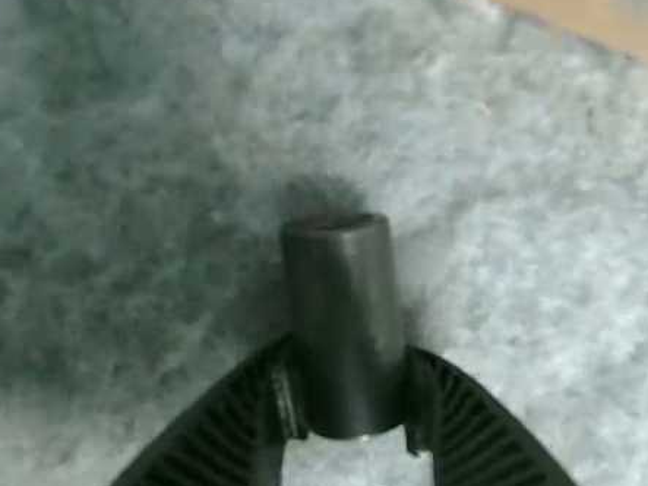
| camera range to the dark sleeve at <337, 305> | 10 centimetres |
| pixel <473, 180> depth (from camera) | 12 centimetres |
| the dark sleeve at <337, 305> ↔ pixel <473, 180> distance | 4 centimetres |
